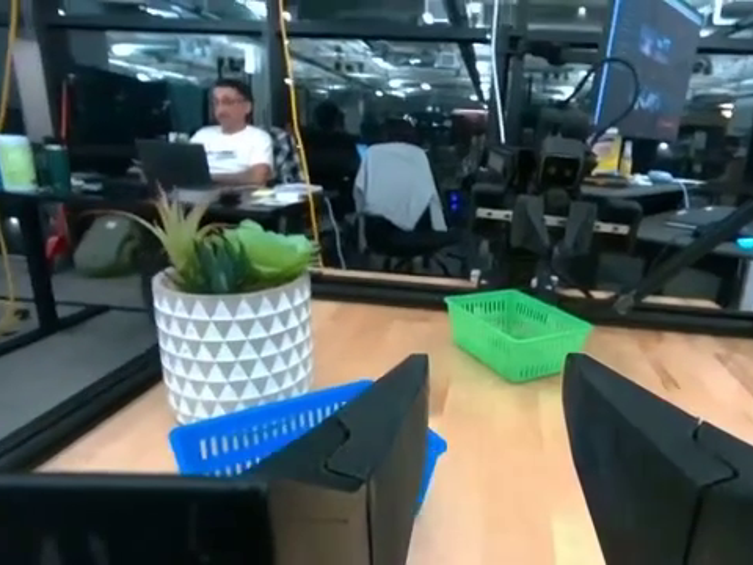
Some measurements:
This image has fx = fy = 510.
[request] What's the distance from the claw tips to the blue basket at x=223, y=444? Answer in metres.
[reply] About 0.31 metres
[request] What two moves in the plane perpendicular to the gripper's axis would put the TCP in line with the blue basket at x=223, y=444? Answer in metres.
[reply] Left by 0.16 metres, down by 0.17 metres
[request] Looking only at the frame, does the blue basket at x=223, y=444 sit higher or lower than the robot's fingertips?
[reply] Lower
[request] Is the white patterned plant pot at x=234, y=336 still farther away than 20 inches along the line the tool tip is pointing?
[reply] No
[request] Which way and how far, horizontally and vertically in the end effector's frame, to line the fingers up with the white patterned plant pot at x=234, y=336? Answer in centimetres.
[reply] Left by 17 centimetres, down by 12 centimetres
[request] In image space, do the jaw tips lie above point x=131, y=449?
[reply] Yes
